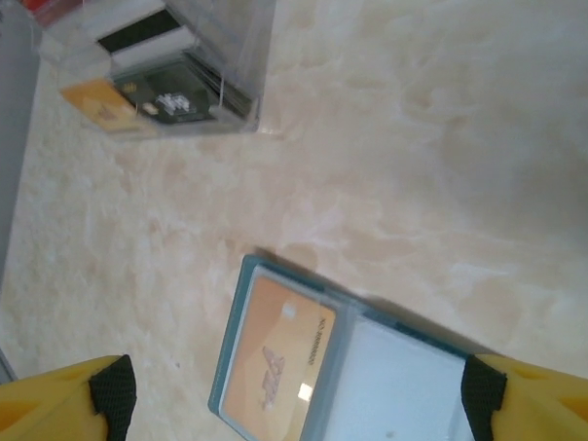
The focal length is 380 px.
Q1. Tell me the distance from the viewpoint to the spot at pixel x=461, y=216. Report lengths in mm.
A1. Roughly 161 millimeters from the viewpoint.

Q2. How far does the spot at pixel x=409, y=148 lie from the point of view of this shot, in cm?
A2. Maybe 18.0 centimeters.

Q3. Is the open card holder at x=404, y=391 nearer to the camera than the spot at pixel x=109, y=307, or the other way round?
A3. The open card holder at x=404, y=391, I think.

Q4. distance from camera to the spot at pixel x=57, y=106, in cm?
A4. It's 47.5 centimeters away.

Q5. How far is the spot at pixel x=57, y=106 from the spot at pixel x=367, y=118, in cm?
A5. Around 44.1 centimeters, point to point.

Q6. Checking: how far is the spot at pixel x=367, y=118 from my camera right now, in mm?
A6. Estimated at 195 millimeters.

